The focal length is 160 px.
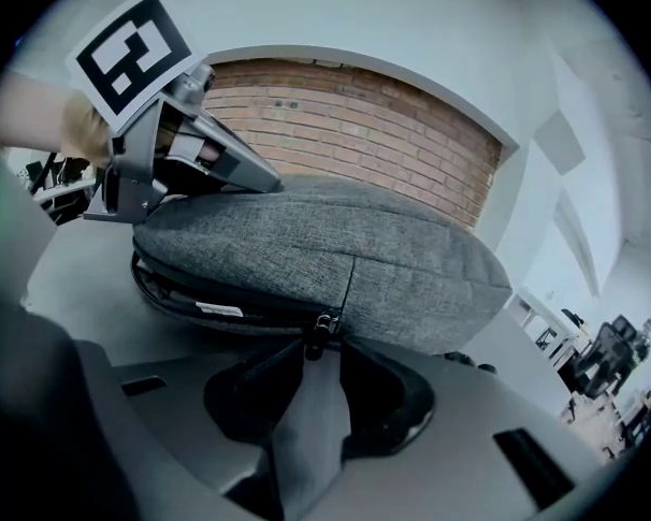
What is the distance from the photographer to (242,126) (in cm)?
57.3

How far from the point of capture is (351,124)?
562 millimetres

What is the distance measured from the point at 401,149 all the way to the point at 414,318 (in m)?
0.765

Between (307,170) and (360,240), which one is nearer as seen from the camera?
(360,240)

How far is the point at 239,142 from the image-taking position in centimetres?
9.9

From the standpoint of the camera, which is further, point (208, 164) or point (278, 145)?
point (278, 145)

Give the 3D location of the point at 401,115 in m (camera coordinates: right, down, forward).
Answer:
(0.331, -0.625, 0.523)

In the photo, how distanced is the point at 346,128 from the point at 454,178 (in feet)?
1.856

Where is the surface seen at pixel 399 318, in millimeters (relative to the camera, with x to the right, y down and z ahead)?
(51, 40, 105)

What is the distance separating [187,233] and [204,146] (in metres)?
0.065

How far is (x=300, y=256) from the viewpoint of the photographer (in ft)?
0.340

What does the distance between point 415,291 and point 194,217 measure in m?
0.175

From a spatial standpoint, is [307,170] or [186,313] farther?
[307,170]

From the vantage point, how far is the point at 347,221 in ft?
0.359

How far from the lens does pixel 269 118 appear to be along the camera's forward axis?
56.1 centimetres

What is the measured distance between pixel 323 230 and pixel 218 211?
87mm

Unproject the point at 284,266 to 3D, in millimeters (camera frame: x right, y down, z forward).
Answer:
(-27, 4, 103)

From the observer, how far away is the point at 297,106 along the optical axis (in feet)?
1.758

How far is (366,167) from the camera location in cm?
64.0

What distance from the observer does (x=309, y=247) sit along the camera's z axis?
0.104 m

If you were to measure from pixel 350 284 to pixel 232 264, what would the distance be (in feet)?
0.261
